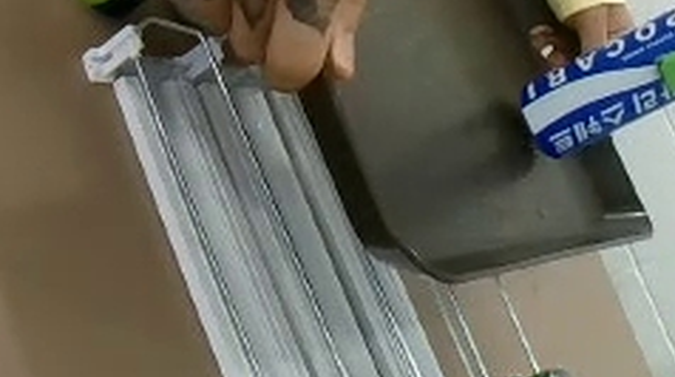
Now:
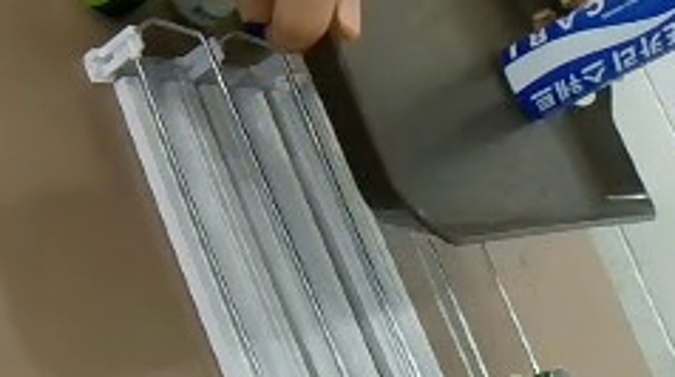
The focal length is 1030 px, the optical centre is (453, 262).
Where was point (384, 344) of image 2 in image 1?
[383, 344]
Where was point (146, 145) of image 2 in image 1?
[145, 146]
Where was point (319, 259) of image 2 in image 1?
[318, 259]
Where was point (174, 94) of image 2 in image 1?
[173, 95]
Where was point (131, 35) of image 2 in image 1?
[130, 34]
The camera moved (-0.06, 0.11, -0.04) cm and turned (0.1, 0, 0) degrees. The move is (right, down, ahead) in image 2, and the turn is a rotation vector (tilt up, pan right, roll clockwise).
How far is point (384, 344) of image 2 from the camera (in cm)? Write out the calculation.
Match in image 1: (383, 344)
Lens distortion: small
With the camera's turn undone = (383, 344) rotated by (-0.1, 0, 0) degrees = (383, 346)
Disparity in y = 346 - 344 = 2 px, too small to triangulate
Estimated depth ~ 69.8 cm
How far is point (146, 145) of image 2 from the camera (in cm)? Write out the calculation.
Match in image 1: (145, 146)
Lens distortion: too large to triangulate
Estimated depth ~ 56.8 cm
